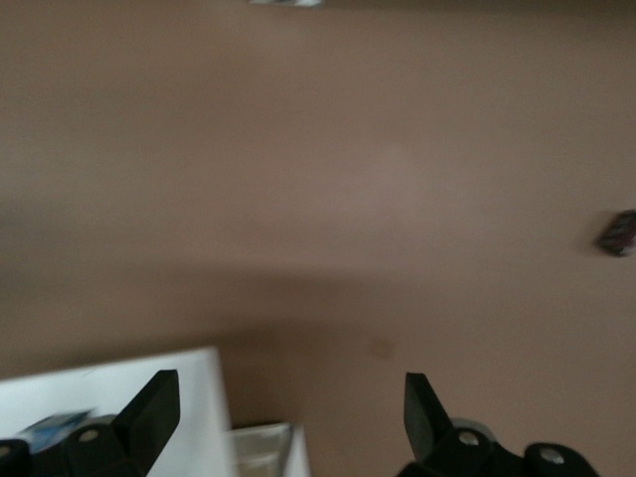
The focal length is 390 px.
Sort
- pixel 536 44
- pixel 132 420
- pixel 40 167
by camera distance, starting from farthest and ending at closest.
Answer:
1. pixel 40 167
2. pixel 536 44
3. pixel 132 420

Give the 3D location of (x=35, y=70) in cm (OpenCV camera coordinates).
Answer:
(-37.0, -22.1, 49.4)

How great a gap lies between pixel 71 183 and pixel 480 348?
22.11 inches

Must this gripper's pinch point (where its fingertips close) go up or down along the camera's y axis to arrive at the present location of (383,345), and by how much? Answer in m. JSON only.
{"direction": "down", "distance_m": 0.071}

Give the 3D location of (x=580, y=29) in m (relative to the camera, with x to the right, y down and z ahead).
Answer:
(0.312, -0.253, 0.457)

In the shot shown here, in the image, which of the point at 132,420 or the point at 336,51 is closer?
the point at 132,420

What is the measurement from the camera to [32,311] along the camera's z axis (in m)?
0.501

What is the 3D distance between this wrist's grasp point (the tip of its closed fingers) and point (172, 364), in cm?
15.1

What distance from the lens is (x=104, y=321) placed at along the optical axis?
0.497 meters

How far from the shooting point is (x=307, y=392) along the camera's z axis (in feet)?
1.591

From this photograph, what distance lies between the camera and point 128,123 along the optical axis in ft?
1.605

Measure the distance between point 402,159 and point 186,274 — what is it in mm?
308

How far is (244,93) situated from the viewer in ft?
1.577

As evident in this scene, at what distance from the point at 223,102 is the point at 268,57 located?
81mm

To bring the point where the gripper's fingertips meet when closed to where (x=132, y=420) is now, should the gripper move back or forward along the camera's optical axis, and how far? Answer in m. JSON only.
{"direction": "back", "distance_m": 0.050}

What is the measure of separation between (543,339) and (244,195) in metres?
0.409

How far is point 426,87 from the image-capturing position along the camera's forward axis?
0.469m

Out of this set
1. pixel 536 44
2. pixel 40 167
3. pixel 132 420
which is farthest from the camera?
pixel 40 167

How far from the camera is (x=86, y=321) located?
19.60 inches

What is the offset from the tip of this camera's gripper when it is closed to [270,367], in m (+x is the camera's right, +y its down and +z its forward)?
(-0.052, 0.101, 0.323)

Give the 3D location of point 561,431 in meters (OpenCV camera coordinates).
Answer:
(0.298, 0.236, 0.469)

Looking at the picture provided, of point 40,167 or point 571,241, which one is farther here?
point 40,167

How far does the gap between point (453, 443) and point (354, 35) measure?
48.1cm

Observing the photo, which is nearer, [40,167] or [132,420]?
[132,420]

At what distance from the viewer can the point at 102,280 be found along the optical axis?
19.51 inches

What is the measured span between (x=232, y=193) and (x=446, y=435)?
420mm

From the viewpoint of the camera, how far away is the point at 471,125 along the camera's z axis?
467mm
